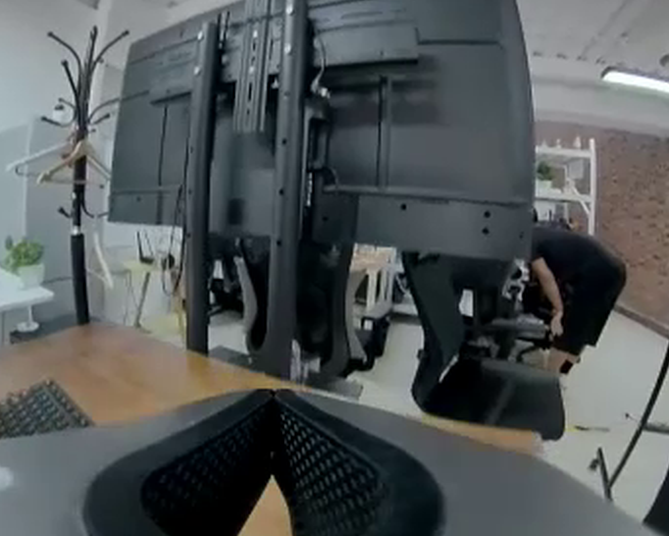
I need to know: is pixel x=259, y=515 over 200 mm from the camera? Answer: yes
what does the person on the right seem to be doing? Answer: they're bending over and reaching down, but it's not clear what for.
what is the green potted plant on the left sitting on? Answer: a white table
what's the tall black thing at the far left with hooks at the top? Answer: a coat rack
Compute the depth difference, pixel x=395, y=336 minus pixel x=293, y=161. Report lengths in millimetres. Answer in a sentence. Answer: I'd say 2258 mm.
